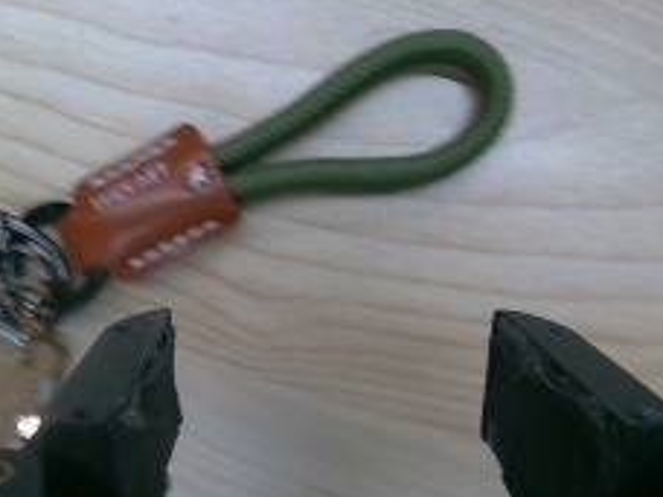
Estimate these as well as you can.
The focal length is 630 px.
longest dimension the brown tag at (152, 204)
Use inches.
1.5 inches
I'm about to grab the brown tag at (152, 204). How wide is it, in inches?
0.9 inches
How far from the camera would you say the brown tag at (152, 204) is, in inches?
5.4 inches
